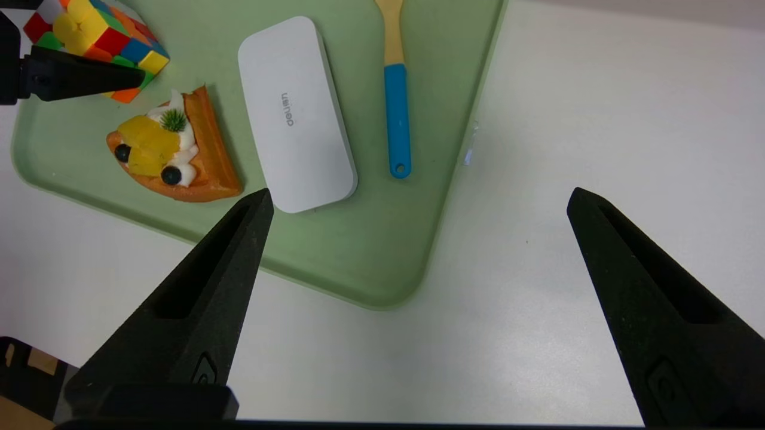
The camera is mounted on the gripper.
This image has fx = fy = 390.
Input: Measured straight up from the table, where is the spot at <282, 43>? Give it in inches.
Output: 1 inch.
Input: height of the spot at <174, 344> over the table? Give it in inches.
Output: 8 inches.
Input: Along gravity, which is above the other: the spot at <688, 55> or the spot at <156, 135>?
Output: The spot at <156, 135>.
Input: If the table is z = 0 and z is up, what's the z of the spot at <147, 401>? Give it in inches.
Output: 9 inches.
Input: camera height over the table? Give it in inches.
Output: 11 inches.
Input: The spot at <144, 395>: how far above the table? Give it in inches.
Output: 9 inches.
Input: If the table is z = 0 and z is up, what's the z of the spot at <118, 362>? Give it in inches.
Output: 9 inches.
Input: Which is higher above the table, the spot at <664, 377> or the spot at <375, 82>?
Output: The spot at <664, 377>.
